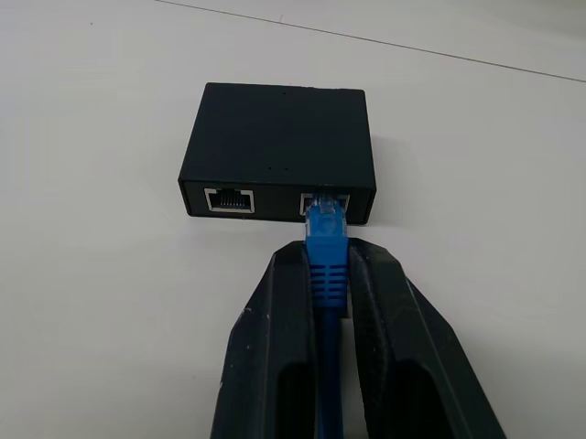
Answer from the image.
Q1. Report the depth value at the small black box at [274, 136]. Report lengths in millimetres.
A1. 110 mm

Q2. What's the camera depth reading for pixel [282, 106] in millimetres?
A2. 118 mm

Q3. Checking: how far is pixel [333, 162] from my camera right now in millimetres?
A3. 106 mm

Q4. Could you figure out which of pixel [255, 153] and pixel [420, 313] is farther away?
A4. pixel [255, 153]

